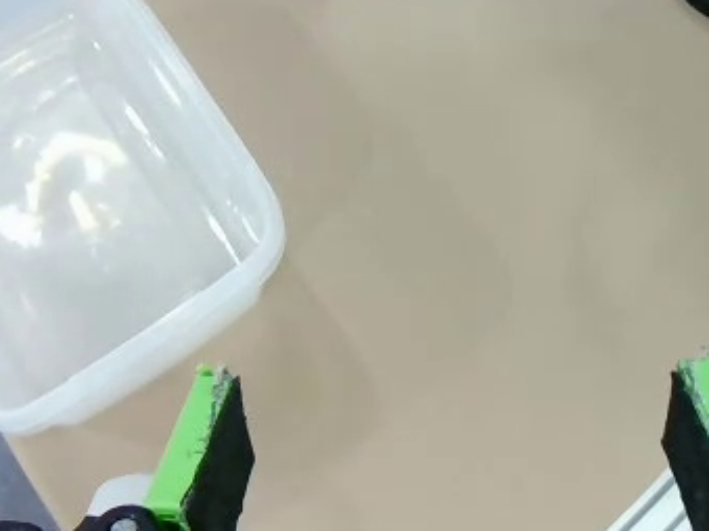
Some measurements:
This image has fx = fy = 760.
Prompt: farther from camera: the spot at (226, 297) or the spot at (42, 84)?
Response: the spot at (42, 84)

Prompt: From where this photo was taken, how far away is the spot at (252, 266)?
Response: approximately 40.1 cm

Prompt: Work out how far the spot at (80, 189) is from the camera's viewpoint.
Response: approximately 51.8 cm

Prompt: The spot at (329, 279) is less than 100 cm from camera, true? True or false?
Response: true

Prompt: What depth would a depth sensor at the camera report for the spot at (413, 496)?
Response: approximately 46.6 cm

Prompt: From the camera, how far is the spot at (281, 414)?
Response: approximately 48.1 cm

Prompt: How far is the spot at (413, 496) away from the spot at (252, 266)?
Response: approximately 18.2 cm

